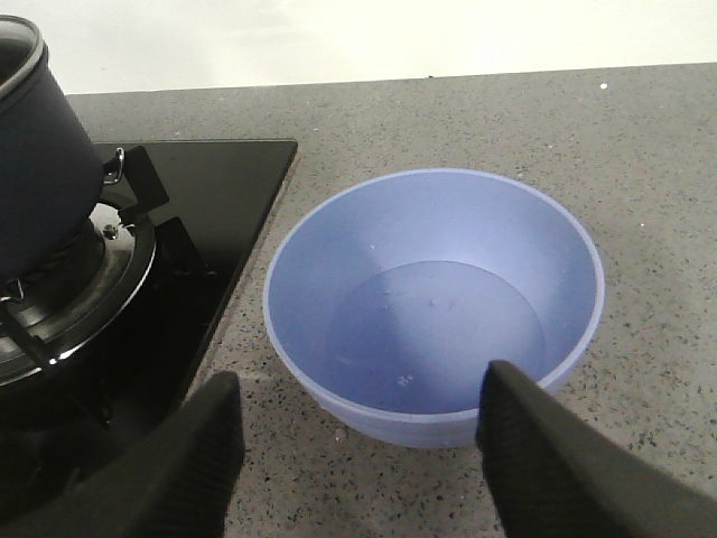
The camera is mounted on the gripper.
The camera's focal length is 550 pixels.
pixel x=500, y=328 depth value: 288 millimetres.
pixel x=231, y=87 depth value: 557 millimetres.
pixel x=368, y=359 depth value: 290 millimetres.
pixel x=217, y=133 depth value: 498 millimetres.
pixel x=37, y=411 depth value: 308 millimetres.
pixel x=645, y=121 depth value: 415 millimetres.
